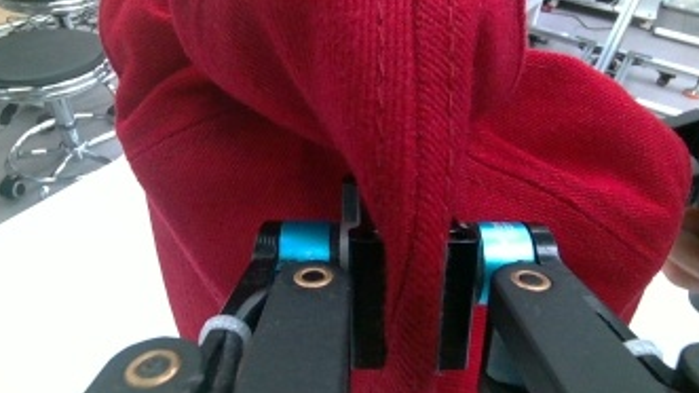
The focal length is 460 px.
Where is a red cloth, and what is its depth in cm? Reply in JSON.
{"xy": [322, 58], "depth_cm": 9.4}
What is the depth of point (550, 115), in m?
0.125
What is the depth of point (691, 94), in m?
2.398
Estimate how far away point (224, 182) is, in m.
0.114
